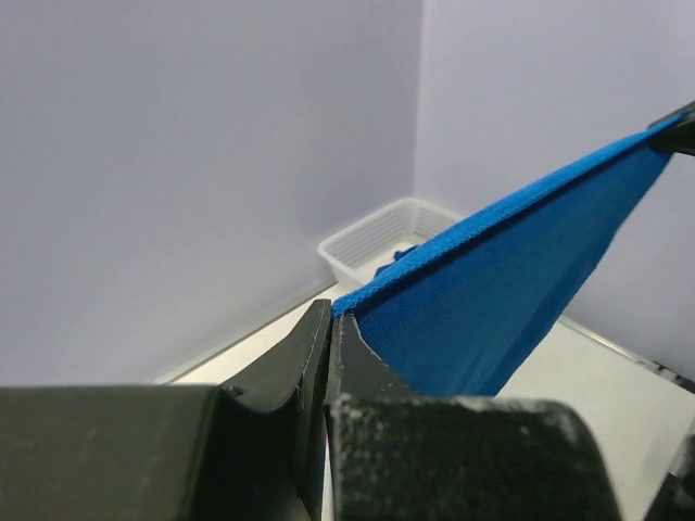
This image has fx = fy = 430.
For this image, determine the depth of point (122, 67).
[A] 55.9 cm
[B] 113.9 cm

A

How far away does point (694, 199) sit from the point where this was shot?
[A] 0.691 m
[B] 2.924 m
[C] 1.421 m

A

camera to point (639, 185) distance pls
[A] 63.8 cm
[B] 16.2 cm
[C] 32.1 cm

C

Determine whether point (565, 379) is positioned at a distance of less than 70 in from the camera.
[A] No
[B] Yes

B

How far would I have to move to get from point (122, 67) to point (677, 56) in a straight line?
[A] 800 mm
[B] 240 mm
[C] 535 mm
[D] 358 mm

A

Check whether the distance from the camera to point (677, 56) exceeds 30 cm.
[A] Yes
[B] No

A

